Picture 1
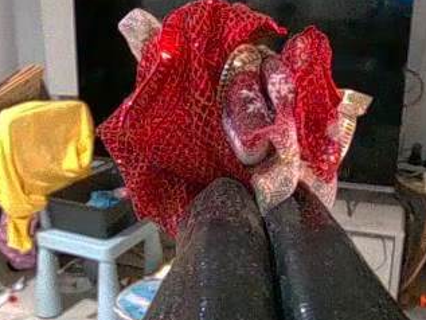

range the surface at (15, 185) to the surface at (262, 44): 142 centimeters.
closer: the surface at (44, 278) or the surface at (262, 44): The surface at (262, 44).
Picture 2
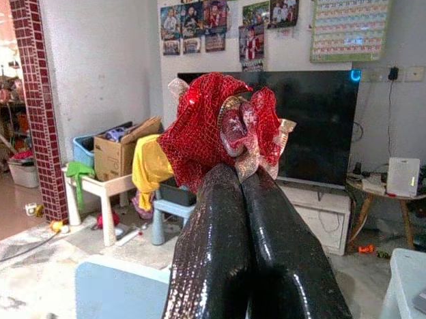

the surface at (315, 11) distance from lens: 151 centimeters.
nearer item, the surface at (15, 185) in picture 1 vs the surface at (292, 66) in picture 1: The surface at (292, 66) in picture 1.
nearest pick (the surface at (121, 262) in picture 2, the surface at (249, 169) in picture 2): The surface at (249, 169) in picture 2.
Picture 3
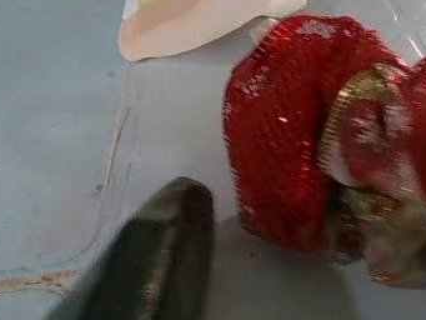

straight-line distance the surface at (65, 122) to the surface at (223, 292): 6 centimeters.
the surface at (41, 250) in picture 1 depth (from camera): 151 centimeters.
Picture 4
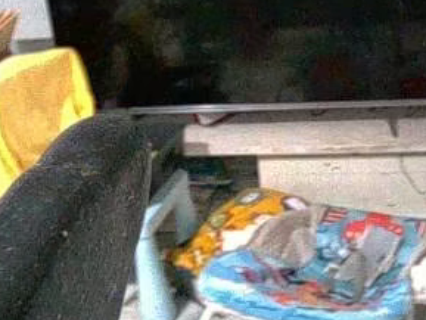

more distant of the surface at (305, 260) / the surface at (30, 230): The surface at (305, 260).
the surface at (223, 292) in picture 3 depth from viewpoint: 10 centimeters.
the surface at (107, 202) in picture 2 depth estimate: 148 centimeters.
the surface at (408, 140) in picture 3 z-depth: 8 centimeters.
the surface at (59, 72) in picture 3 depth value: 14 centimeters.
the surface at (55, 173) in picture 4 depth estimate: 8 centimeters.
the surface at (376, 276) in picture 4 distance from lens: 124 centimeters.
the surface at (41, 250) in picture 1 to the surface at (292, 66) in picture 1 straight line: 152 centimeters.
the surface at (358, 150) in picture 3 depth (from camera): 9 centimeters.
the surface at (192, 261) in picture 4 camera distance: 144 centimeters.
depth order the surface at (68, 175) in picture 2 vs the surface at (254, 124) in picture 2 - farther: The surface at (68, 175) in picture 2.
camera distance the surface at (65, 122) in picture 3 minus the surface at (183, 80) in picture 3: -2 centimeters.
